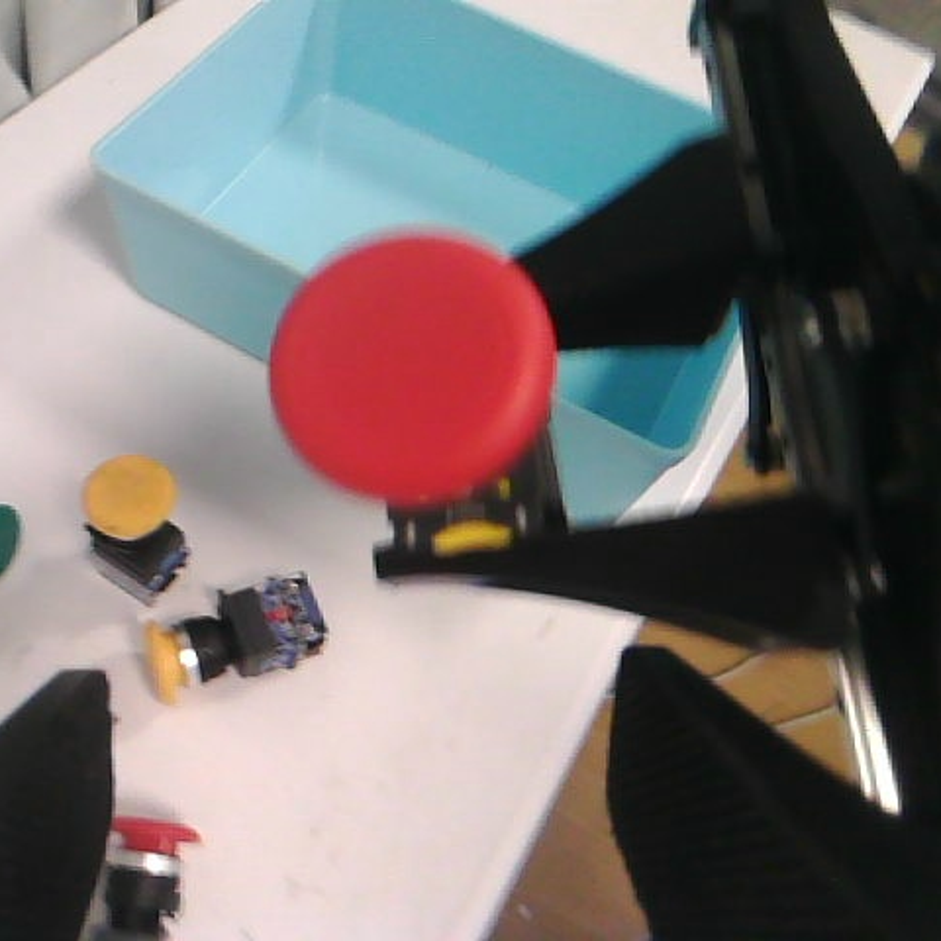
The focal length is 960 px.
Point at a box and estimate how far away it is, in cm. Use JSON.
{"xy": [338, 122], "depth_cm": 62.1}
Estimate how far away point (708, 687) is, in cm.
10.0
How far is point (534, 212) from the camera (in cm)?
60.7
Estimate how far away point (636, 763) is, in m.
0.11
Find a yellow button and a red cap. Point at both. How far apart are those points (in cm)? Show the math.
Yellow button: at (128, 491), depth ≈ 40.6 cm
Red cap: at (412, 353), depth ≈ 14.9 cm
Gap across the image ≈ 12.0 cm
Depth gap = 40.6 - 14.9 = 25.7 cm
Total distance = sqrt(gap across the image^2 + depth gap^2) = sqrt(12.0^2 + 25.7^2) = 28.4 cm
